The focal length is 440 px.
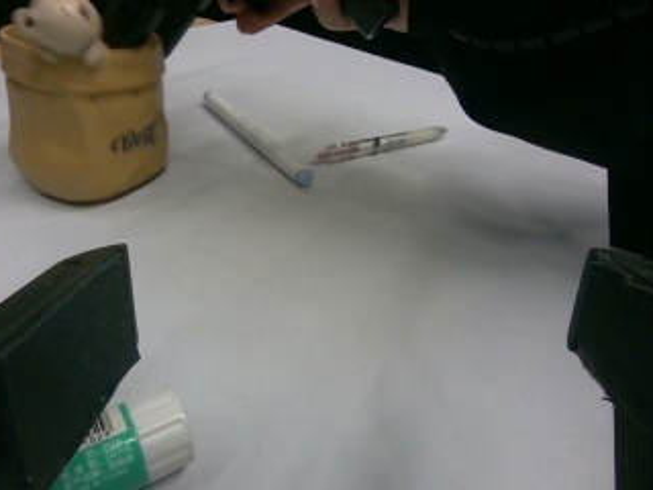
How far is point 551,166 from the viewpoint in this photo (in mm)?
395

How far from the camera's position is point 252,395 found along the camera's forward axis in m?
0.165

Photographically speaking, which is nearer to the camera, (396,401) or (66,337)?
(66,337)

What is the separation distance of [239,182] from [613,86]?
8.28 inches

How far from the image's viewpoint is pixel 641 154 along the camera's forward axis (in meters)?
0.237

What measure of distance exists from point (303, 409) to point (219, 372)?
3.5 cm

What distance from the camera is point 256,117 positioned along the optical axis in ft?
1.208

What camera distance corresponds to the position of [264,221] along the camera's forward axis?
0.254 metres

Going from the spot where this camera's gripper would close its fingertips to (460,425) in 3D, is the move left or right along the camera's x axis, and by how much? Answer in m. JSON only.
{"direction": "right", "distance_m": 0.046}

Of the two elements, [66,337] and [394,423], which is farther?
[394,423]

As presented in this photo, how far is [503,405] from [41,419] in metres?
0.170

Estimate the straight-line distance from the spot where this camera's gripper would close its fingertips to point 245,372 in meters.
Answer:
0.081

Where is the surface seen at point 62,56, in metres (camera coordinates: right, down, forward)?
(-0.117, -0.083, 0.190)

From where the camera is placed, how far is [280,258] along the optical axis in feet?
0.759

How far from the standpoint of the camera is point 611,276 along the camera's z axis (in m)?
0.074

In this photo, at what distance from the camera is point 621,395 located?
0.238 ft

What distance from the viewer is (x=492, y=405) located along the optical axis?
182 mm

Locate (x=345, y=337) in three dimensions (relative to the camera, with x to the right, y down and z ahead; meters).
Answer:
(0.008, 0.041, 0.196)

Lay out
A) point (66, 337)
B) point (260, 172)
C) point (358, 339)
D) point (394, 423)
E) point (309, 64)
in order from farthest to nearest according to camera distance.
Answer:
point (309, 64) → point (260, 172) → point (358, 339) → point (394, 423) → point (66, 337)

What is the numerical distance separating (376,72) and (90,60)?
390mm

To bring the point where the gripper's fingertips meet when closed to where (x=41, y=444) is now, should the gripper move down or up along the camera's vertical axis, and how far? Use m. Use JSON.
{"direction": "down", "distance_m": 0.021}

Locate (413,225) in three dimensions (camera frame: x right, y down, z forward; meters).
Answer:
(0.054, -0.012, 0.278)

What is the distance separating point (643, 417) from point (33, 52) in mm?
244

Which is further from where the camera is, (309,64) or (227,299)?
(309,64)

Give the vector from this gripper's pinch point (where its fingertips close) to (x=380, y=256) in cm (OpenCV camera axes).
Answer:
(2.5, -0.1, 13.4)

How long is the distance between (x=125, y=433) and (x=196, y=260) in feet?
0.351

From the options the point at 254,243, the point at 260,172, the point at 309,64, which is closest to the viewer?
the point at 254,243
